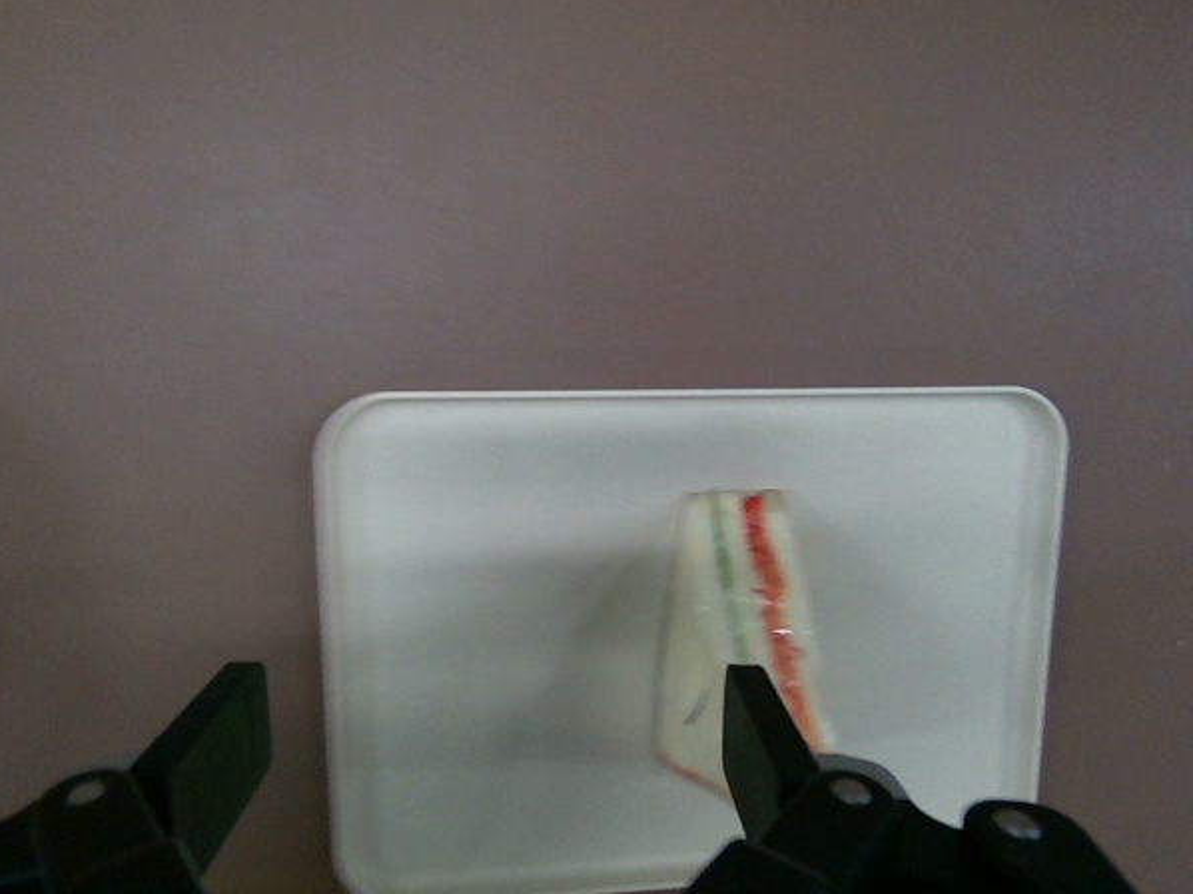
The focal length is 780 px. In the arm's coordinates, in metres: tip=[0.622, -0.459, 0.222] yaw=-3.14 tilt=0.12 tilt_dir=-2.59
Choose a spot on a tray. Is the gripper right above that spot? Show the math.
Tray: at (475, 595)
Where the gripper would land: (486, 488)
Offset right in the picture: about -0.006 m
Offset up in the picture: about -0.054 m
Picture right, in the arm's axes = (cos(yaw), sin(yaw)) = (cos(-3.14), sin(-3.14)) = (-1.000, -0.002)
Picture up, in the arm's axes = (-sin(yaw), cos(yaw)) = (0.002, -1.000)
Move = offset right * picture right + offset up * picture up = -0.006 * (-1.000, -0.002) + (-0.054) * (0.002, -1.000) = (0.006, 0.054) m
New position = tip + move = (0.622, -0.459) + (0.006, 0.054) = (0.628, -0.405) m
Length of the move = sqrt(0.006^2 + 0.054^2) = 0.054 m
Lined up (within 0.02 m)? 0.054 >= 0.02, so no
